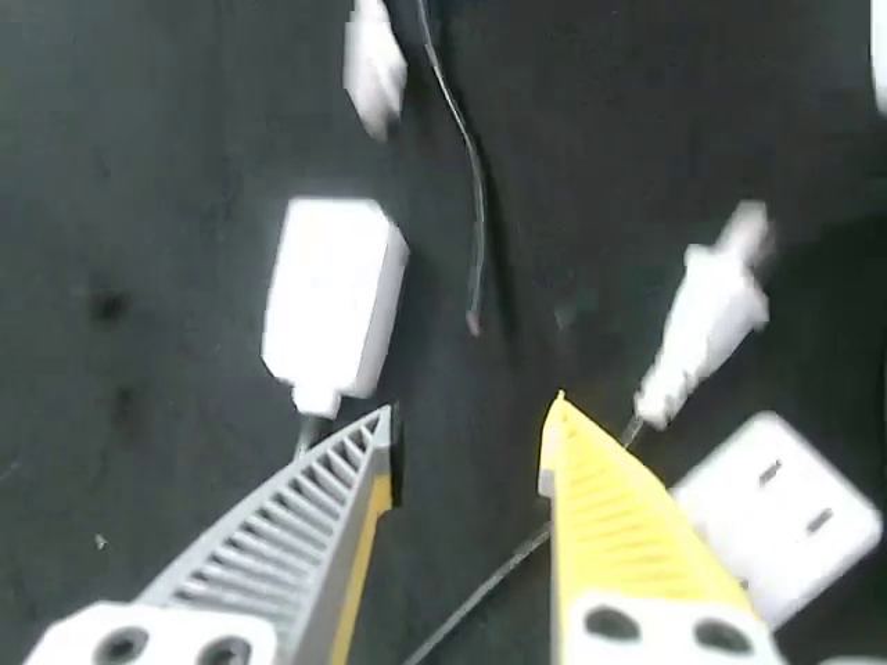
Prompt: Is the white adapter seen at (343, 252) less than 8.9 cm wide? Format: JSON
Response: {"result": true}

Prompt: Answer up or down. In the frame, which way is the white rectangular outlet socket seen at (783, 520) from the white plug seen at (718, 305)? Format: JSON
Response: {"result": "down"}

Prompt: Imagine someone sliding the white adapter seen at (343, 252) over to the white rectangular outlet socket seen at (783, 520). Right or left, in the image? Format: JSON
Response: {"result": "right"}

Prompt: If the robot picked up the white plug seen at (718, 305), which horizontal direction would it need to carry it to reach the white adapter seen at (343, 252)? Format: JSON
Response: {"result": "left"}

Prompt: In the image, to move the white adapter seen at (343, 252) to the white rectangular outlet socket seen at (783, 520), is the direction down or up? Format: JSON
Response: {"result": "down"}

